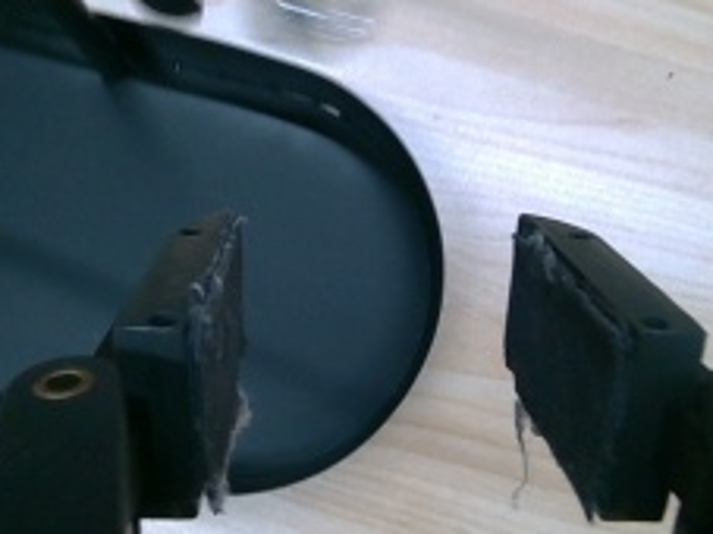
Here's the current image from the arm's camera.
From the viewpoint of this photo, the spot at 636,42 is 27.6 centimetres away.
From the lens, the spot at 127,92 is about 26.8 centimetres away.
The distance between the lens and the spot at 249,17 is 27.7 centimetres.
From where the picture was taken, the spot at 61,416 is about 6.4 centimetres away.
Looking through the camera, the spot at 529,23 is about 27.7 centimetres away.
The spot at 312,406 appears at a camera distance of 25.3 centimetres.
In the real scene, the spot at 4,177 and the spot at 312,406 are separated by 15.2 centimetres, point to point.
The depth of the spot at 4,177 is 26.4 centimetres.
